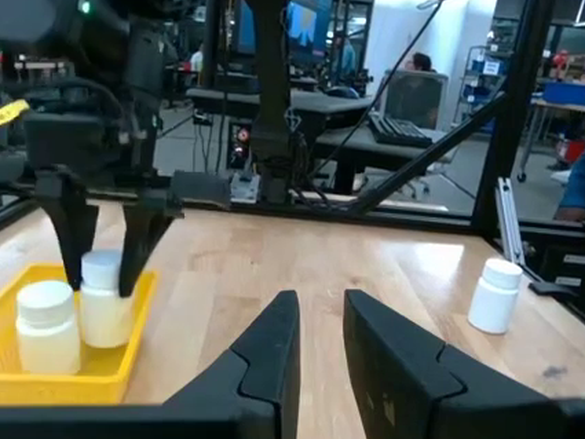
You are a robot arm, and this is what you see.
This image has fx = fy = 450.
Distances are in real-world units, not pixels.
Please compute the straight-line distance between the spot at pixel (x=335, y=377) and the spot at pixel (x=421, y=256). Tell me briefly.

Around 34.1 centimeters.

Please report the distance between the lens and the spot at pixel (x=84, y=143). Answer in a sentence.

That's 27.2 centimeters.

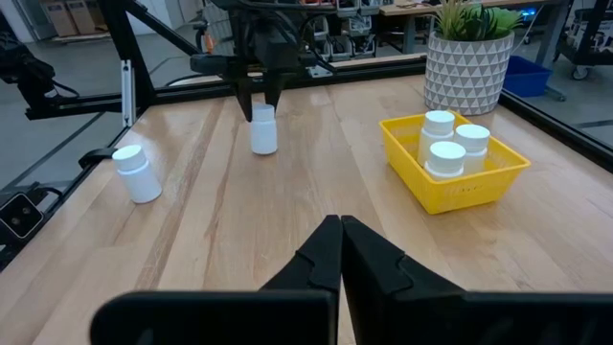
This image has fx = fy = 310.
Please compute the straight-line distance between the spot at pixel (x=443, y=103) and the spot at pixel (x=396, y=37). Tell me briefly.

Around 223.7 centimeters.

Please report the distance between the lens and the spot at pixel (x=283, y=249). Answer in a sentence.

That's 32.5 centimeters.

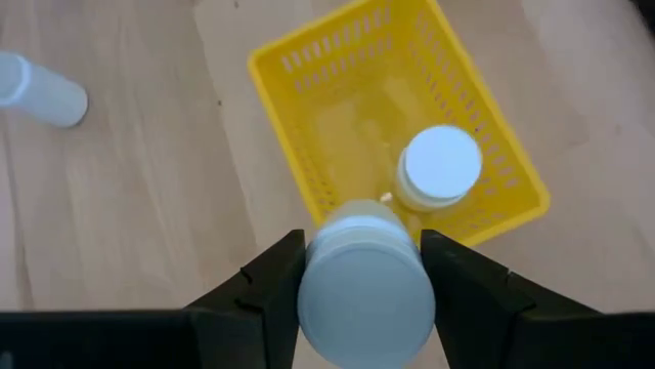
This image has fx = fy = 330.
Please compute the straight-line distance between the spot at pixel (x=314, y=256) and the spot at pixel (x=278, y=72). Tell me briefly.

Around 15.9 centimeters.

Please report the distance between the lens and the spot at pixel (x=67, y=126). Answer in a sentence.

That's 27.1 centimeters.

